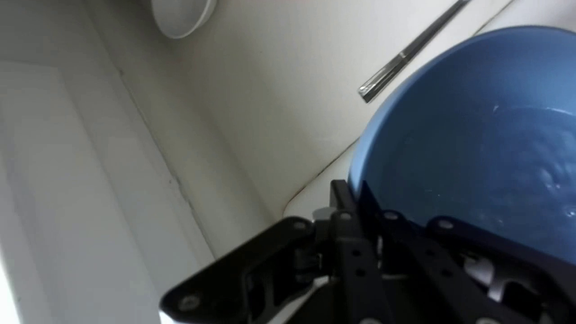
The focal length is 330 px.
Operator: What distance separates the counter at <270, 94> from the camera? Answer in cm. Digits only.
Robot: 41.9
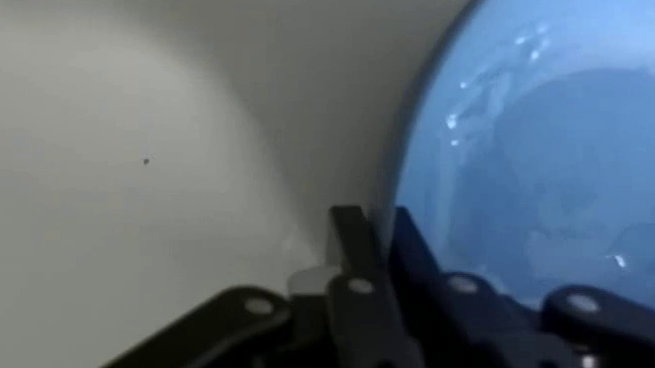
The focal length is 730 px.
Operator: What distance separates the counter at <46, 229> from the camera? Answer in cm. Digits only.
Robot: 21.0
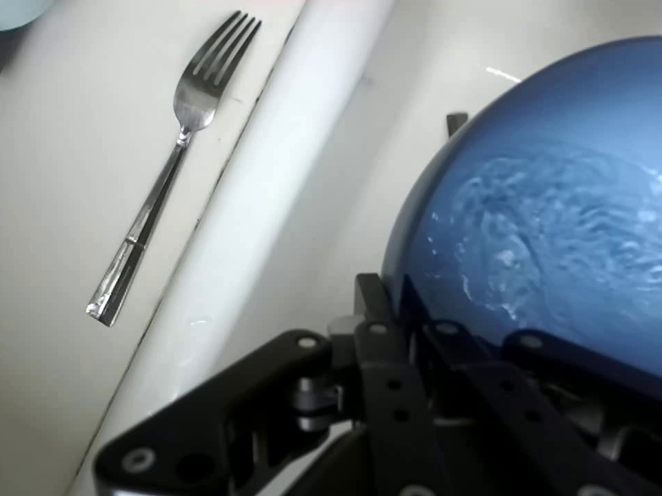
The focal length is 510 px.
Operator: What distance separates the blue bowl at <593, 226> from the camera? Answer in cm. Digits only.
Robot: 18.0
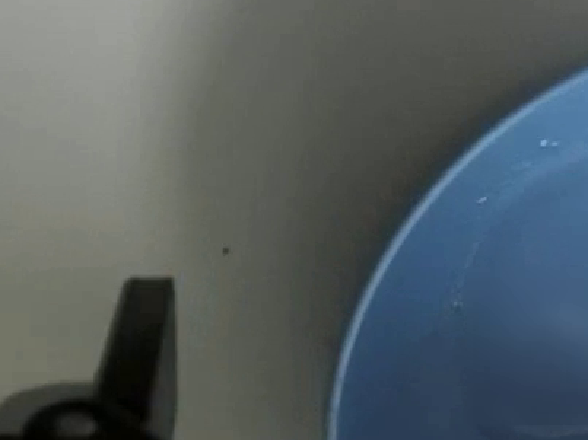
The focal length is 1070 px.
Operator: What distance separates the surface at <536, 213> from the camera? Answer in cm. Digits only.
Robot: 26.8
